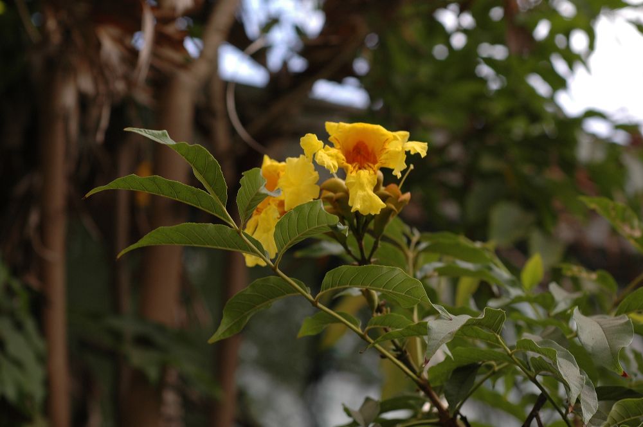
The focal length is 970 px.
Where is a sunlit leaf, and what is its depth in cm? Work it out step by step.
Pixel: (197, 238)
Edges: (121, 251), (260, 243)
Size in pixels = √((260 − 121)² + (251 − 243)²) = 139 px
True size ≈ 7.7 cm
Depth = focal length × true size / size in pixels = 970 × 7.7 / 139 = 53.7 cm
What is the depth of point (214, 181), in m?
0.539
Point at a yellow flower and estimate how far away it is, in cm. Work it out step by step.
Pixel: (364, 159)
Edges: (307, 152), (423, 156)
Size in pixels = √((423 − 307)² + (156 − 152)²) = 116 px
True size ≈ 7.1 cm
Depth = focal length × true size / size in pixels = 970 × 7.1 / 116 = 59.4 cm
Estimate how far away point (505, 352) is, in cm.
56.4
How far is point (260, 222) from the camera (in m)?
0.601
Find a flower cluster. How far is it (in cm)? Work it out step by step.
Pixel: (337, 191)
Edges: (248, 220), (424, 142)
Size in pixels = √((424 − 248)² + (220 − 142)²) = 193 px
True size ≈ 11.8 cm
Depth = focal length × true size / size in pixels = 970 × 11.8 / 193 = 59.3 cm
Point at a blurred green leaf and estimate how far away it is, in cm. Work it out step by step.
Pixel: (604, 337)
Edges: (577, 307), (626, 375)
Size in pixels = √((626 − 577)² + (375 − 307)²) = 84 px
True size ≈ 4.7 cm
Depth = focal length × true size / size in pixels = 970 × 4.7 / 84 = 54.3 cm
